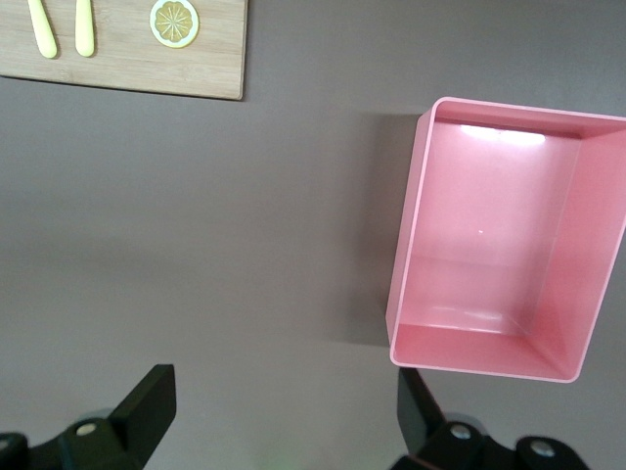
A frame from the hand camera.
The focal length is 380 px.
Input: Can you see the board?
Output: yes
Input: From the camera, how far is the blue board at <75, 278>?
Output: I can't see the blue board here.
